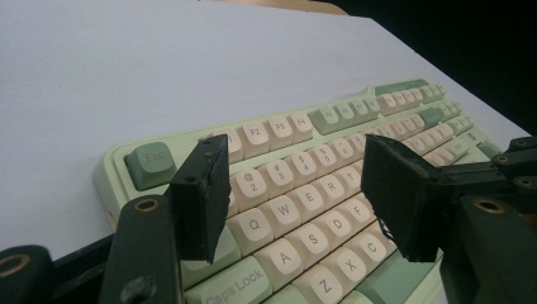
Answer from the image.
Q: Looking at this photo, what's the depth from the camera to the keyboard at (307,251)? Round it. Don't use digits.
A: five inches
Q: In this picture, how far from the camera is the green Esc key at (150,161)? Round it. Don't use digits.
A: five inches
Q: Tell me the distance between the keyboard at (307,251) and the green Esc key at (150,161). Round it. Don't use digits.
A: three inches
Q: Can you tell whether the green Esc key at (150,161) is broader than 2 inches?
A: no
